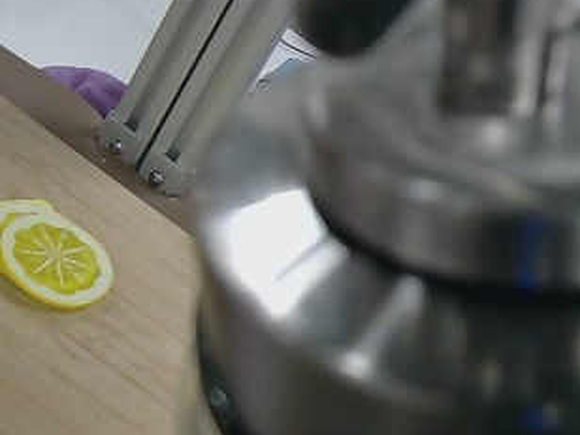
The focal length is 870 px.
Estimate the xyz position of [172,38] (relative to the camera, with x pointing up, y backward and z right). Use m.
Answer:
(0.109, -0.538, -0.071)

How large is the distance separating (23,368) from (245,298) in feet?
0.741

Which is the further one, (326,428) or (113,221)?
(113,221)

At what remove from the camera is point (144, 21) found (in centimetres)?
103.9

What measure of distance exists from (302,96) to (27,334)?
22.4 centimetres

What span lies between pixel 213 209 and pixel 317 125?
35mm

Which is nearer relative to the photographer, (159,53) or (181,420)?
(181,420)

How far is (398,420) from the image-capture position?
0.181m

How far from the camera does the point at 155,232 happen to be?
1.699 ft

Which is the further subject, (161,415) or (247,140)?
(161,415)

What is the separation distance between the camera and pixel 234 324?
20.5 cm

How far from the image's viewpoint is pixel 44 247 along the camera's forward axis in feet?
1.462

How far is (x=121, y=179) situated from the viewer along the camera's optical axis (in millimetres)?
561

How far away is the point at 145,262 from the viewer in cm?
49.3

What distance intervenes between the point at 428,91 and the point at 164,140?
0.368m

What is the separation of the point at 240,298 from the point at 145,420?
0.224 meters

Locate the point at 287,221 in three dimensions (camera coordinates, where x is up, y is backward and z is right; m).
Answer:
(-0.001, -0.216, -0.001)

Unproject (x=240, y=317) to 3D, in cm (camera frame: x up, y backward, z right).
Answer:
(-2.3, -20.3, -1.1)

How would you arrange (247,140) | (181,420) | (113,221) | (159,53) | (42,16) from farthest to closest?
1. (42,16)
2. (159,53)
3. (113,221)
4. (181,420)
5. (247,140)

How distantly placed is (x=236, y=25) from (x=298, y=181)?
12.55 inches

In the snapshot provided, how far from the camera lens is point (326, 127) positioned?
219 mm

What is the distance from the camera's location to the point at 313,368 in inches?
7.38

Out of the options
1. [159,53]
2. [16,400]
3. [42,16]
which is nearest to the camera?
[16,400]
